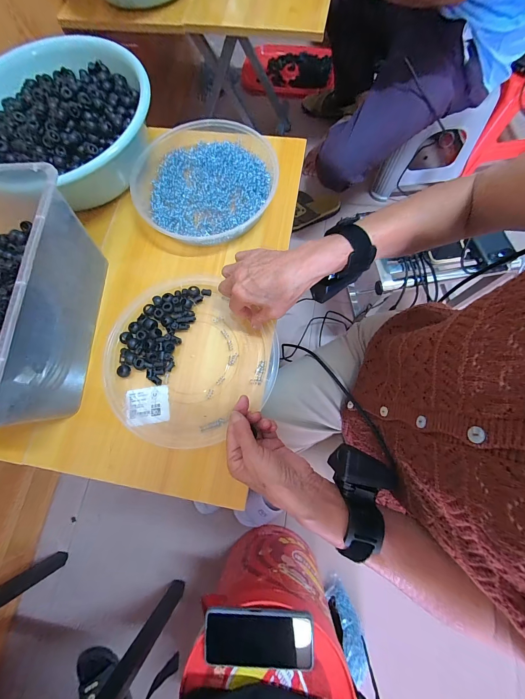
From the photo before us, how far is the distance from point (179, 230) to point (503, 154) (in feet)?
3.880

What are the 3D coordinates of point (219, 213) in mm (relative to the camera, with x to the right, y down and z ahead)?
(-70, -218, 438)

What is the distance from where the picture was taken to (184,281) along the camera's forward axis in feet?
1.327

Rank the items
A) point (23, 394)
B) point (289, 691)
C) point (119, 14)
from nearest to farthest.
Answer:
point (23, 394), point (289, 691), point (119, 14)

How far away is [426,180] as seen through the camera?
0.935 m

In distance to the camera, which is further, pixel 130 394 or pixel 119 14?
pixel 119 14

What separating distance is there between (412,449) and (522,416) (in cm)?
11.7

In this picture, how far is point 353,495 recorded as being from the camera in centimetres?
26.9

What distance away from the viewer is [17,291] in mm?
267

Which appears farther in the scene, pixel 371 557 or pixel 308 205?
pixel 308 205

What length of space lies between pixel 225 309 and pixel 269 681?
57.0cm

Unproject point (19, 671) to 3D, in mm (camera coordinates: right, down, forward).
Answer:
(-635, 841, 712)

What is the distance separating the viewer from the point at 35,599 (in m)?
0.694

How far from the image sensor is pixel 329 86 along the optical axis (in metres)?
1.100

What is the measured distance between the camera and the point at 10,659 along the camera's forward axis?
720 mm

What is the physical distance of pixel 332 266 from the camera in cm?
28.9

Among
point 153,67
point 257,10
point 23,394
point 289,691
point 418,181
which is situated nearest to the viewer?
point 23,394

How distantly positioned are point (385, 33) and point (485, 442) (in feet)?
4.125

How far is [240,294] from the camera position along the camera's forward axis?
312 mm

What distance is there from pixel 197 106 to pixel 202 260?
4.212ft

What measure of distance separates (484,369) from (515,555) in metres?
0.112

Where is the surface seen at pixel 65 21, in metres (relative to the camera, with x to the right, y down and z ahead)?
(-0.432, -0.721, 0.599)

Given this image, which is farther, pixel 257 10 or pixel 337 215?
pixel 337 215
